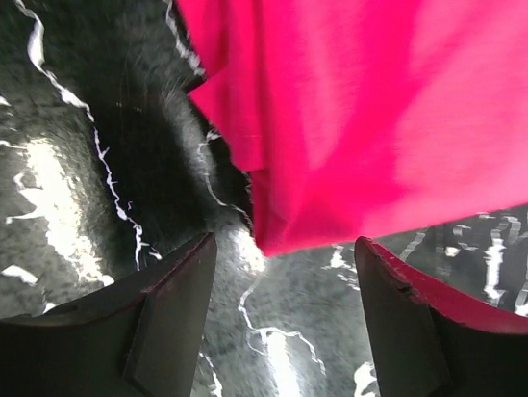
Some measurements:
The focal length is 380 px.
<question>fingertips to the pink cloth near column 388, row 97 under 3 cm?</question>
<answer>no</answer>
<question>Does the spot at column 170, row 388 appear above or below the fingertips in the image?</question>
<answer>below</answer>
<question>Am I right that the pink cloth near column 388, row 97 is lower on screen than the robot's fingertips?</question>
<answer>no</answer>
